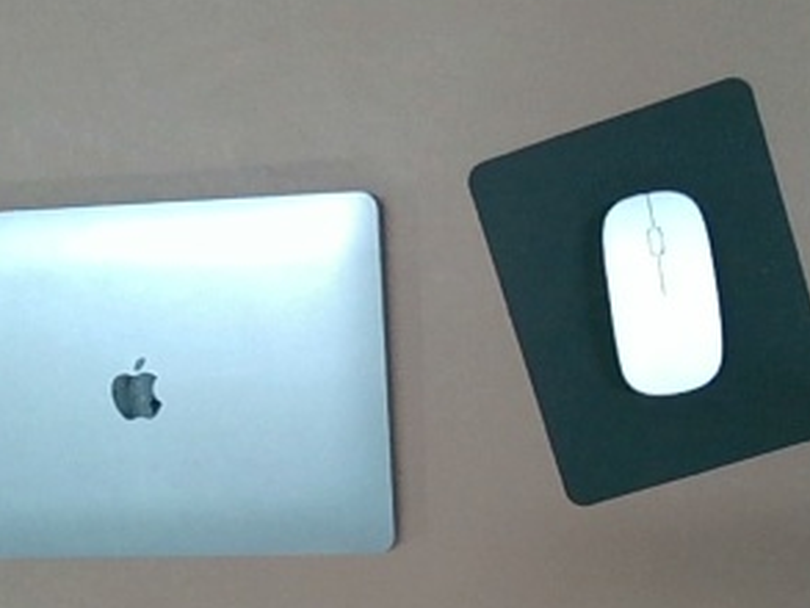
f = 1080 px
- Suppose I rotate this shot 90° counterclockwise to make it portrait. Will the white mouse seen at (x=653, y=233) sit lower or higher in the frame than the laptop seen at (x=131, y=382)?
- Higher.
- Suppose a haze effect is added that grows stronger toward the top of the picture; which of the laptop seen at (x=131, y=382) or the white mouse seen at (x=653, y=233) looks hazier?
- The white mouse.
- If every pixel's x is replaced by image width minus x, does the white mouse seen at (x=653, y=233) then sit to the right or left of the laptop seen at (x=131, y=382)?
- Left.
